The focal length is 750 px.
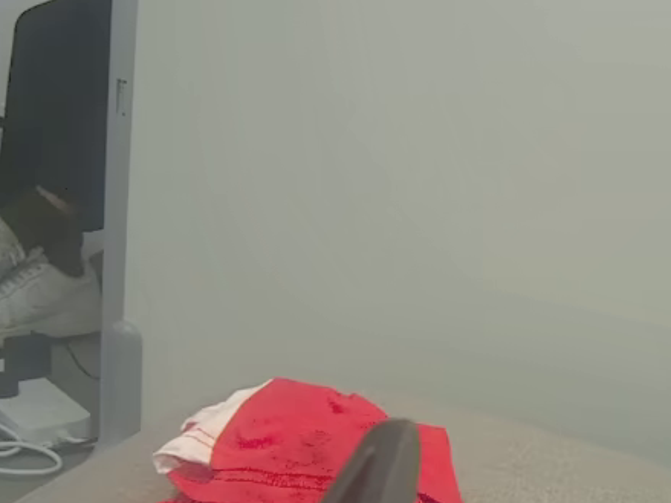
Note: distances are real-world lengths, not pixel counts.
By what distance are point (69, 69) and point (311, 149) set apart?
76.2 centimetres

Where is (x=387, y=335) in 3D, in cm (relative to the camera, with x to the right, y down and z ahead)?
(5.3, 9.0, 83.3)

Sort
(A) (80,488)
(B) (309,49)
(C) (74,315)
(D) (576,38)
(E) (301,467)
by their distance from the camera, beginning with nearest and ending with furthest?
1. (E) (301,467)
2. (A) (80,488)
3. (D) (576,38)
4. (B) (309,49)
5. (C) (74,315)

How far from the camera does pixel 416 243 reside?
31.61 inches

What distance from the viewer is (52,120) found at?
1.465 meters

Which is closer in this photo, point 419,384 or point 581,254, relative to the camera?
point 581,254

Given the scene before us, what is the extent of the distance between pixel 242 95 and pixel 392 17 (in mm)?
174

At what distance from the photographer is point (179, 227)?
2.977 ft

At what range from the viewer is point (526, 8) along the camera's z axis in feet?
2.364

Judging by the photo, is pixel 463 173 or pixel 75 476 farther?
pixel 463 173

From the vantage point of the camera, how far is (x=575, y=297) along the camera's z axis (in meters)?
0.744

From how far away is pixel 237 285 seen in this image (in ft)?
2.930

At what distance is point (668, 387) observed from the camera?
0.718m

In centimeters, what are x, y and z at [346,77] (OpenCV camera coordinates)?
(1.5, -16.7, 80.2)

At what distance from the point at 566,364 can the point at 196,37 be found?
490 millimetres

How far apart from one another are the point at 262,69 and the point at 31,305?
762mm

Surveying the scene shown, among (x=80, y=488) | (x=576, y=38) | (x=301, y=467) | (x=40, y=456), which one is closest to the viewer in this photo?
(x=301, y=467)

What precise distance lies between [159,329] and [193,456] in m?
0.607

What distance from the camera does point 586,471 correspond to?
44.5 cm

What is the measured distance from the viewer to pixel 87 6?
1447 millimetres

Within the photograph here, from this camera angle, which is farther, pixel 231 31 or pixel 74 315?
pixel 74 315

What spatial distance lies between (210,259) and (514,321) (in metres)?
0.337

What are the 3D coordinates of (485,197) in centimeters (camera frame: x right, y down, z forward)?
(14.6, -5.5, 76.5)
